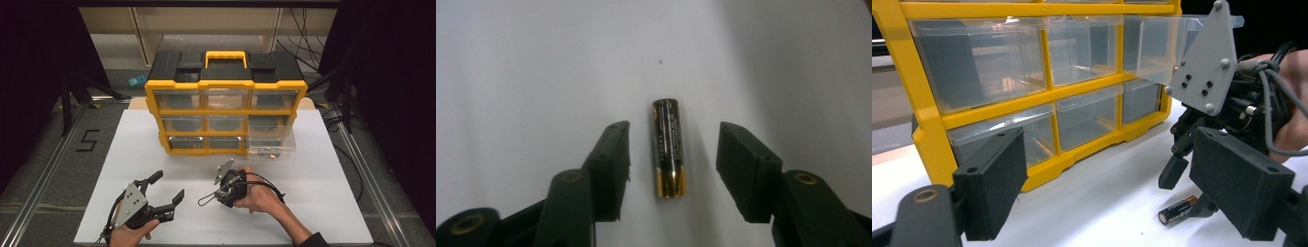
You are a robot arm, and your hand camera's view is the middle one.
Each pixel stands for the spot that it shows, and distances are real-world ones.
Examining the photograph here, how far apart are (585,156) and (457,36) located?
106mm

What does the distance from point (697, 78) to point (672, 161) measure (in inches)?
2.02

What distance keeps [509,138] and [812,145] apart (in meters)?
0.170

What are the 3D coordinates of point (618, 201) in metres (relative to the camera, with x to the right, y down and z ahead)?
(-0.011, 0.025, 0.073)

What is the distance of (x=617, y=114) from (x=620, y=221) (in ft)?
0.188

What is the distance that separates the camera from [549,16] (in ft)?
0.441

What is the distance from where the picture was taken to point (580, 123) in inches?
4.92

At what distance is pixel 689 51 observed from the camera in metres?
0.132

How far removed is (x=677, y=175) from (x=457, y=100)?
0.428 ft

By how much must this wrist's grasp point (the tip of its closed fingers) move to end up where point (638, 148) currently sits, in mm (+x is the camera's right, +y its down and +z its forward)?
(-17, 5, 10)

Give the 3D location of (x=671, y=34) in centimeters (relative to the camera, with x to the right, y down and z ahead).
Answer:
(1.1, -5.4, 13.3)

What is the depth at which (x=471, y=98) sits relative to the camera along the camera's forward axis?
0.127 meters

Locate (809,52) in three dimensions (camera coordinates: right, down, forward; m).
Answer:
(0.094, -0.043, 0.133)

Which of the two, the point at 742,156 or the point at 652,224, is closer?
the point at 742,156

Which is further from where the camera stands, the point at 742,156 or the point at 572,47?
the point at 572,47

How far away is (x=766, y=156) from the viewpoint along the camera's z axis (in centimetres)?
7.0

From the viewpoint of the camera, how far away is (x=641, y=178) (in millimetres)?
120

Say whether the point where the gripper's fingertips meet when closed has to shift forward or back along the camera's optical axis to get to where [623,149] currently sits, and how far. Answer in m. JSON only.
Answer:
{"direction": "back", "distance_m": 0.028}

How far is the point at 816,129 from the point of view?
0.413 feet

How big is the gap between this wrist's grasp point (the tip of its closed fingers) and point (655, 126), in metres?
0.011

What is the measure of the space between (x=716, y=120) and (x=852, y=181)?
0.080m

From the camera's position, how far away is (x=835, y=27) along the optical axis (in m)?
0.136

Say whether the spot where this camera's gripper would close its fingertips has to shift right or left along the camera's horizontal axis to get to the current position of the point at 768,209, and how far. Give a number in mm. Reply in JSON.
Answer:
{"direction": "right", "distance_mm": 28}

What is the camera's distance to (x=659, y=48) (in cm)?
13.2
